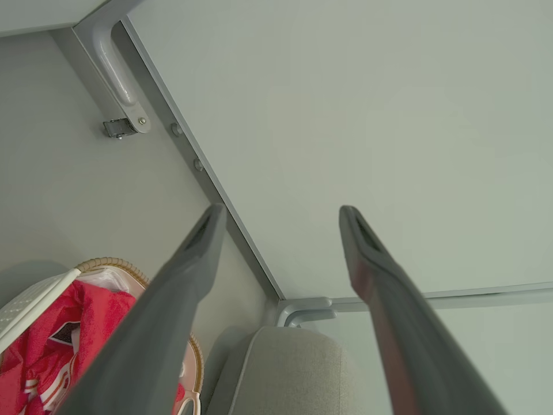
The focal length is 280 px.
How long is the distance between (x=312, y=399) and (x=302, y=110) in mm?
573

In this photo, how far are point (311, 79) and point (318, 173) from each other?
0.694 ft

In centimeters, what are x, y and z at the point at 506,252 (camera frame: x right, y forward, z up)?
(56.8, 68.1, -11.0)

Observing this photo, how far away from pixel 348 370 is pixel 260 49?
27.22 inches

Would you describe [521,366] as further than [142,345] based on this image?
Yes

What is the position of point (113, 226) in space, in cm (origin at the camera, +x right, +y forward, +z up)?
(-31.1, 53.1, -3.7)

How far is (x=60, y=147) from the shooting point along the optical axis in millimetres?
464

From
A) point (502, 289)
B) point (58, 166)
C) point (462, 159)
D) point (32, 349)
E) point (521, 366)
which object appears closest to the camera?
point (32, 349)

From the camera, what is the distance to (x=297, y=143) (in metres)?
0.626

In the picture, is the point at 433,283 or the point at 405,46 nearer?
the point at 405,46

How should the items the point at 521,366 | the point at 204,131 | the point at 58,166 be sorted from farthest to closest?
the point at 521,366, the point at 204,131, the point at 58,166

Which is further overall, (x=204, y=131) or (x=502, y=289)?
(x=502, y=289)

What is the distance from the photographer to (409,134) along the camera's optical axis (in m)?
0.558

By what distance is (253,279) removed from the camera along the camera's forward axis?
3.172 ft

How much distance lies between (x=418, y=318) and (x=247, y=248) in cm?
91.6

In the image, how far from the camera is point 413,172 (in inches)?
23.95

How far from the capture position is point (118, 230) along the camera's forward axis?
54.1cm

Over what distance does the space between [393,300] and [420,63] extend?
541 mm

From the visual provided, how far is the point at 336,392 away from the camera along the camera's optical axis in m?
0.561

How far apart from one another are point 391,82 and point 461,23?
0.132 meters

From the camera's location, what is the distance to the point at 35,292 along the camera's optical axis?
0.978 ft

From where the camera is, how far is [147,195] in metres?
0.618

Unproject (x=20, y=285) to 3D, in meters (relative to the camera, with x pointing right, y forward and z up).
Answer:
(-0.365, 0.385, -0.111)
